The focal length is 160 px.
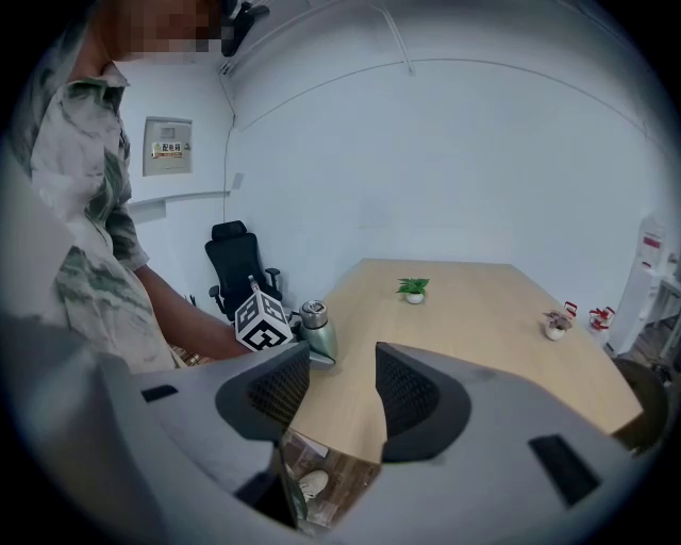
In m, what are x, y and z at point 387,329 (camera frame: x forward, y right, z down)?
(0.476, 0.147, 0.197)

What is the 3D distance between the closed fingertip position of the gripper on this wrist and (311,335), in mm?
223

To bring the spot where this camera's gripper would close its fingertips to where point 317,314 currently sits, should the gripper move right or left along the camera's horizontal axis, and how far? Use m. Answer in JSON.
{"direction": "left", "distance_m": 0.038}

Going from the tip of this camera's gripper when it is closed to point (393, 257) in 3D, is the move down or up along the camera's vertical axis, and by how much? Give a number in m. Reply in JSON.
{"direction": "up", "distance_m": 0.125}

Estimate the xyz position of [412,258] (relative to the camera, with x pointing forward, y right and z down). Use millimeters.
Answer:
(1114, 518, -63)

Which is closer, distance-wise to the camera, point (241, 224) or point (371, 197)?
point (371, 197)

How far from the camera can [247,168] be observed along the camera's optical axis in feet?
5.034

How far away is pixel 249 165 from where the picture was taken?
1.509 metres

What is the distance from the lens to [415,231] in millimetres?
1054

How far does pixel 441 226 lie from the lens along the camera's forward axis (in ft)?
3.173

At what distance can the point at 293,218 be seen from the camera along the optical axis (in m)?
1.487

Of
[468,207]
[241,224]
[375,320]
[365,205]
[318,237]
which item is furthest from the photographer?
[241,224]

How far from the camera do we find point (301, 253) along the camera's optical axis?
61.94 inches

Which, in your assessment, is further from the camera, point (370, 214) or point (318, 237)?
point (318, 237)

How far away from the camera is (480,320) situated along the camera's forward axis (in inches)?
16.86

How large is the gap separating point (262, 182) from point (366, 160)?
44.59 inches

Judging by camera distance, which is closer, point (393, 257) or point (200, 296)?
point (393, 257)

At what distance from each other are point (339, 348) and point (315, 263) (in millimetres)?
1170

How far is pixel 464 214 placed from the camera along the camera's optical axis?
2.887 ft

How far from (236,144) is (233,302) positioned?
6.118 ft

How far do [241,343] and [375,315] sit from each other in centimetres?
43.9

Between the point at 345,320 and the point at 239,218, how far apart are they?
1.943 metres

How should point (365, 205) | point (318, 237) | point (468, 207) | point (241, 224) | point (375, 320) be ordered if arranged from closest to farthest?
1. point (375, 320)
2. point (468, 207)
3. point (365, 205)
4. point (318, 237)
5. point (241, 224)

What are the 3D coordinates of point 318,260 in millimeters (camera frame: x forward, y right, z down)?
(1511, -212, -62)

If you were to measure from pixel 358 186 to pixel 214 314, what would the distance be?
208.4cm

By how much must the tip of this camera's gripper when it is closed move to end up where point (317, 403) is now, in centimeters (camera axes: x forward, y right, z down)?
(16.9, -4.2, 23.5)

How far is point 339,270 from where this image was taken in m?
1.442
